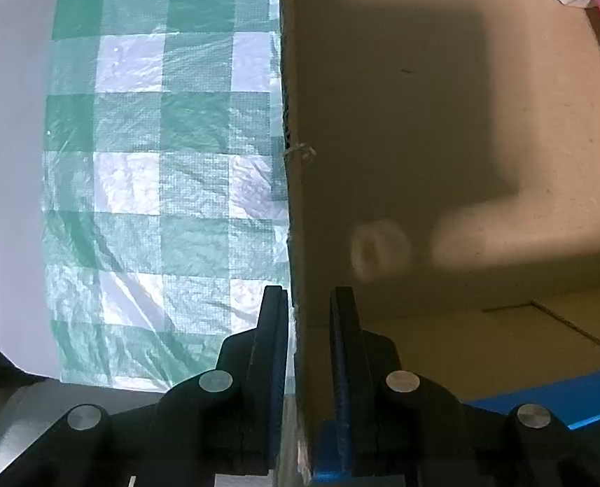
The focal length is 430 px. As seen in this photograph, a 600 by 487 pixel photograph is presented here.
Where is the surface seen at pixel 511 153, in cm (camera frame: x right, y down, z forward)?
(10.8, -4.3, 19.7)

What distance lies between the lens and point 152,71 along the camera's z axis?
18.7 cm

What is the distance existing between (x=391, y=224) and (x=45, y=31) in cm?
20.8

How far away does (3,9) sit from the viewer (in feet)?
0.57

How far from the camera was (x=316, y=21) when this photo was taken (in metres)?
0.18

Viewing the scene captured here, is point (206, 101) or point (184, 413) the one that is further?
point (206, 101)

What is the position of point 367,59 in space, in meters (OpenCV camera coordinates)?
(0.032, -0.086, 0.187)

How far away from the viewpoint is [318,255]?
0.20m

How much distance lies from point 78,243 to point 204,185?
0.246ft

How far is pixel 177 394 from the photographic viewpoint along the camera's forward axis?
0.08m

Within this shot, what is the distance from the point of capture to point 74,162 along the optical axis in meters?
0.19

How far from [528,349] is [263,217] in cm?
13.5

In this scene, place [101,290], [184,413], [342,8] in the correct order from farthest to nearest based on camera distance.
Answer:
1. [101,290]
2. [342,8]
3. [184,413]

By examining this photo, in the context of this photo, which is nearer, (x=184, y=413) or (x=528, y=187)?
(x=184, y=413)

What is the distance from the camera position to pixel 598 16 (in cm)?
18.2

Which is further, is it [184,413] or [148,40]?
[148,40]

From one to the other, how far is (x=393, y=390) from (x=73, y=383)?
0.21 meters

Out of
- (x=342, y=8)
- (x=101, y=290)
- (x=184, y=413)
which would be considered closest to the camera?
(x=184, y=413)

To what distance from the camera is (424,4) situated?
7.16 inches

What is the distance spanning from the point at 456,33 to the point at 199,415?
7.87 inches

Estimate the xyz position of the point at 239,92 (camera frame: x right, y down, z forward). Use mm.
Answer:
(-28, -70, 190)

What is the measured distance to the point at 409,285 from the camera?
8.14 inches

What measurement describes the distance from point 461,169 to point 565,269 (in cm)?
8.9
